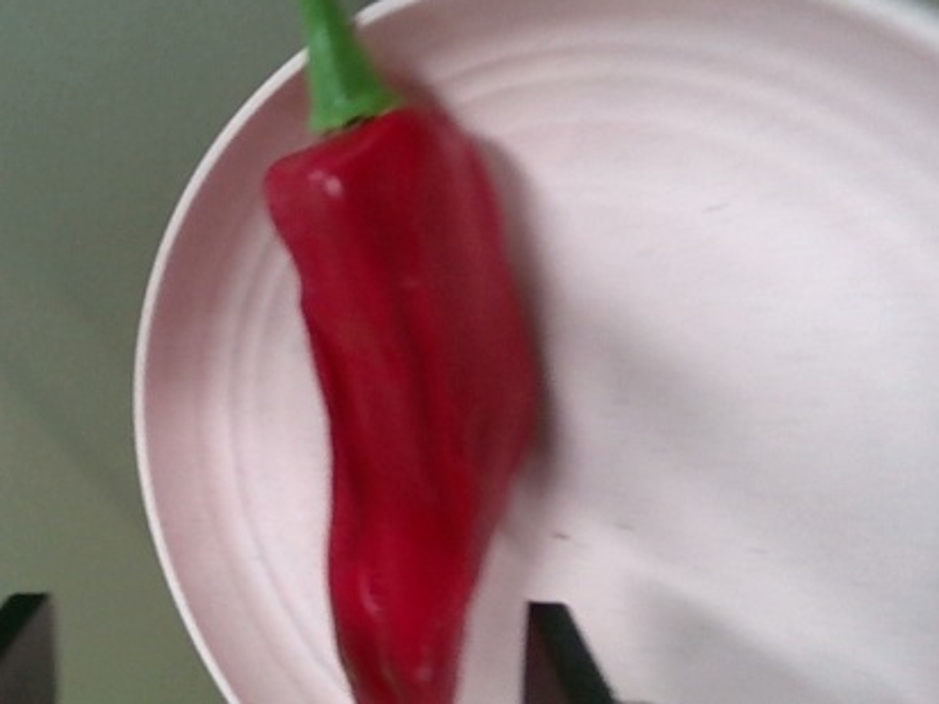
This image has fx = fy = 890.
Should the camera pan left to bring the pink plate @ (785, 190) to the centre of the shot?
no
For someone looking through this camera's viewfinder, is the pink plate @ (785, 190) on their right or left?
right
